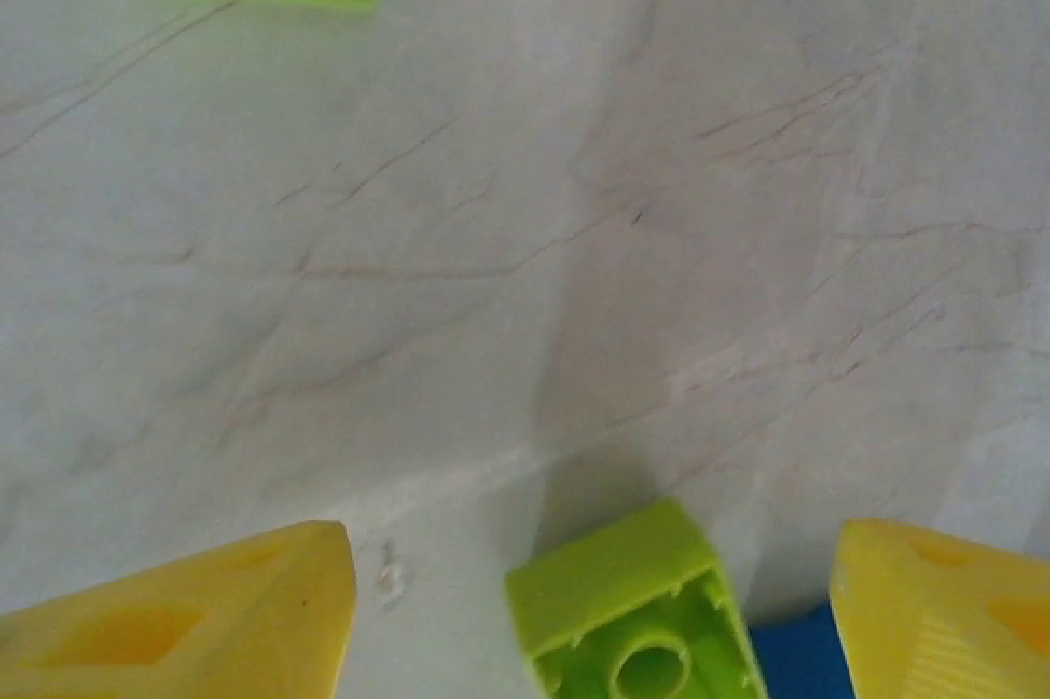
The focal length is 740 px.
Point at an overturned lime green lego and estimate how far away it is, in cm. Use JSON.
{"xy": [635, 636], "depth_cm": 10.9}
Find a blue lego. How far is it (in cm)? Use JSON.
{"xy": [802, 677], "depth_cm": 12.5}
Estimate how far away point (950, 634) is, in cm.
6.5
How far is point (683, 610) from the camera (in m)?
0.112
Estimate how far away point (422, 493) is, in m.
0.117
